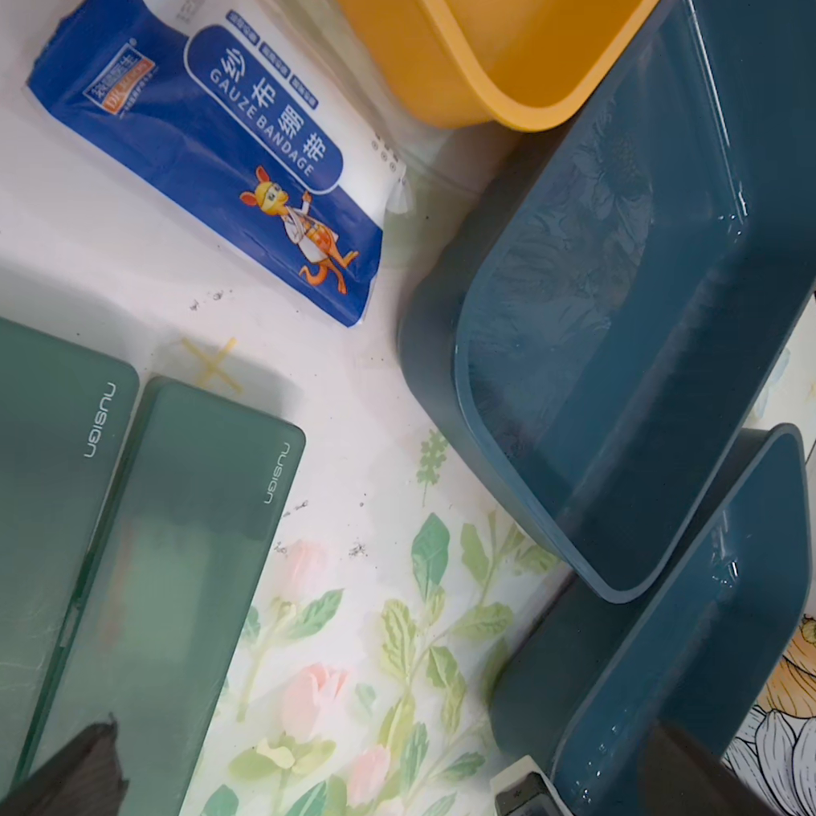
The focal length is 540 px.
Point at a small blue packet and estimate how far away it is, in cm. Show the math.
Position in the image: (218, 143)
Endpoints: (183, 209), (308, 35)
Size in the image = sqrt((308 - 183)**2 + (209 - 35)**2) = 214 px
Actual size ~ 7.6 cm
Distance from the camera = focal length * actual size / size in the image = 540 * 7.6 / 214 = 19.2 cm
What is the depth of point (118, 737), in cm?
22.3
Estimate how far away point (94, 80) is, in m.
0.181
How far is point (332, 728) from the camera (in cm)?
31.7
